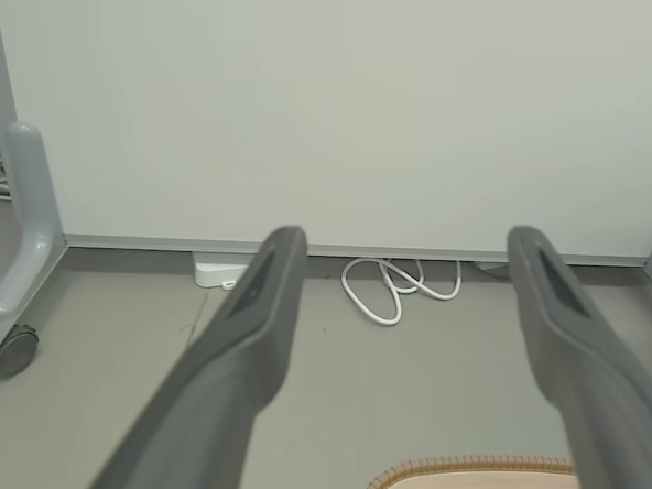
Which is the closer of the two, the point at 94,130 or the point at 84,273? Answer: the point at 94,130
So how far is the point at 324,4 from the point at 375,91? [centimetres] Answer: 12.4 cm
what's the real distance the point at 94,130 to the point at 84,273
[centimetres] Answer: 24.4 cm
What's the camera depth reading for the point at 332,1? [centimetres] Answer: 62.5 cm
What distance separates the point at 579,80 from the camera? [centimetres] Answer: 66.8 cm
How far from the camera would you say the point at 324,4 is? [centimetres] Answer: 62.8 cm
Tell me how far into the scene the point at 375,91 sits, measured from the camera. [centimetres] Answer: 68.9 cm
